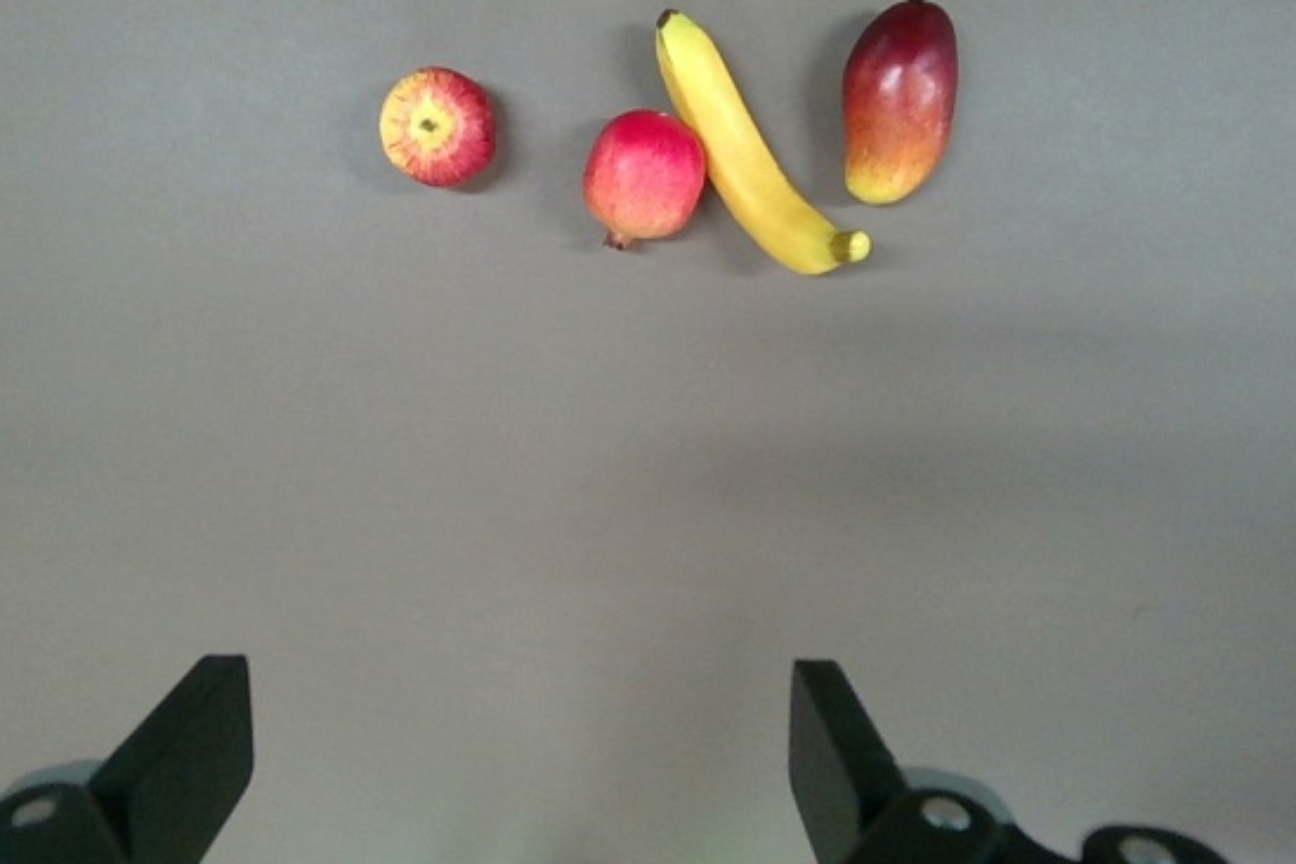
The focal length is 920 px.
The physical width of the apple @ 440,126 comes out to 7.0 centimeters.
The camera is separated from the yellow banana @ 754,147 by 57.1 centimeters.
